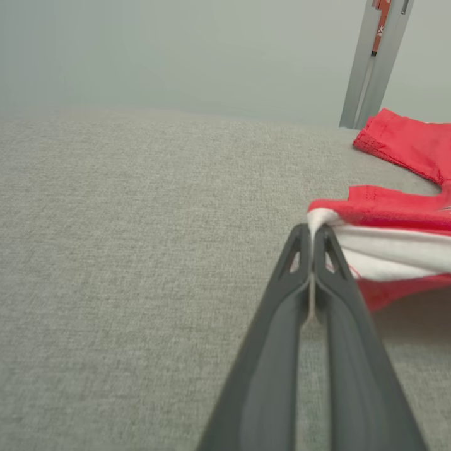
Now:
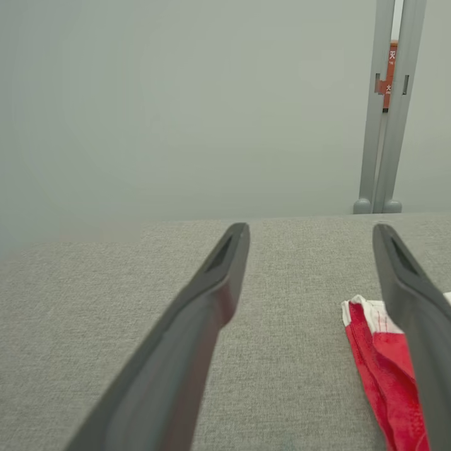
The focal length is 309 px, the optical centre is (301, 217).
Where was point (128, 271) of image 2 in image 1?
[83, 140]
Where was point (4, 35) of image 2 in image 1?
out of view
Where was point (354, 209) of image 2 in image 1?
hidden
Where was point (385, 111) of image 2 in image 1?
[379, 32]
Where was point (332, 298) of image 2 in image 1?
[308, 184]
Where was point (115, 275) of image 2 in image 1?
[67, 142]
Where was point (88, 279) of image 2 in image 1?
[35, 142]
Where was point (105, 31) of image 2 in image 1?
out of view
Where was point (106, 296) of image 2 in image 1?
[56, 159]
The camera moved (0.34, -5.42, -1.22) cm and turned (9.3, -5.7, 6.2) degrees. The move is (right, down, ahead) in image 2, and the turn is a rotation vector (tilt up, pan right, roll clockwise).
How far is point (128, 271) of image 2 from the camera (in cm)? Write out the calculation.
Same point in image 1: (83, 140)
Lens distortion: too large to triangulate
Depth ≈ 28.8 cm
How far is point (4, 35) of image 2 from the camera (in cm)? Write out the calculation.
Same point in image 1: out of view, so can't triangulate
Depth ≈ 49.8 cm
